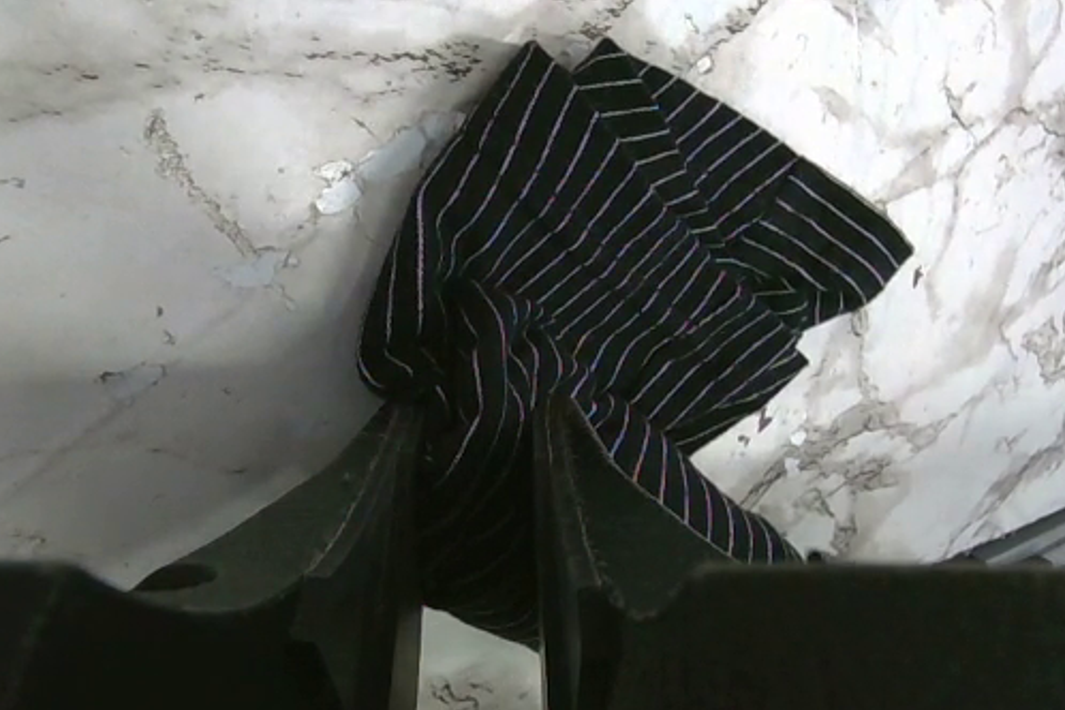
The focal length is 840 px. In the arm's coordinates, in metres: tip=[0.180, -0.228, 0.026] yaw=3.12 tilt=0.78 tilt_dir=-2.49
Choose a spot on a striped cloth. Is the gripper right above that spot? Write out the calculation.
Striped cloth: pixel (621, 247)
Where the gripper would land: (428, 377)
Offset right in the picture ~ 0.031 m
Offset up in the picture ~ 0.025 m
Picture right, in the arm's axes = (cos(yaw), sin(yaw)) = (cos(3.12), sin(3.12)) = (-1.000, 0.022)
Picture up, in the arm's axes = (-sin(yaw), cos(yaw)) = (-0.022, -1.000)
Move = offset right * picture right + offset up * picture up = 0.031 * (-1.000, 0.022) + 0.025 * (-0.022, -1.000) = (-0.032, -0.024) m
Goal = tip + move = (0.180, -0.228) + (-0.032, -0.024) = (0.148, -0.252) m
Length of the move = sqrt((-0.032)**2 + (-0.024)**2) = 0.040 m
Lined up (within 0.02 m)? 0.040 >= 0.02, so no
